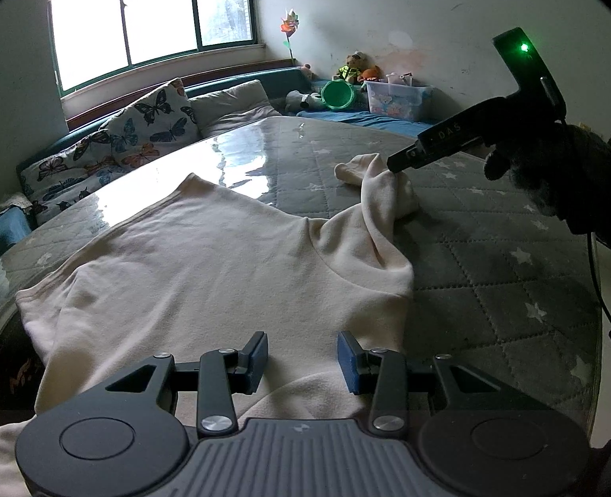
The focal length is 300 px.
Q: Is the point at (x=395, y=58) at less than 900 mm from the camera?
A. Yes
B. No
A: B
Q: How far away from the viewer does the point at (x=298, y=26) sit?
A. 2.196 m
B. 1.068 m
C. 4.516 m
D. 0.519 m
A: A
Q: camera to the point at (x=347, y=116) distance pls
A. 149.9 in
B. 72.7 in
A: B
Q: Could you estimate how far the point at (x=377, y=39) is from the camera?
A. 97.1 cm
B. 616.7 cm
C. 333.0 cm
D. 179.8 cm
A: D
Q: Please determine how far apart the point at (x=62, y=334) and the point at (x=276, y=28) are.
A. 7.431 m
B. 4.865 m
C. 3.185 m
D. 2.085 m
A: C
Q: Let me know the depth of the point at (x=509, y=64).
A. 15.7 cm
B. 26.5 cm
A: A
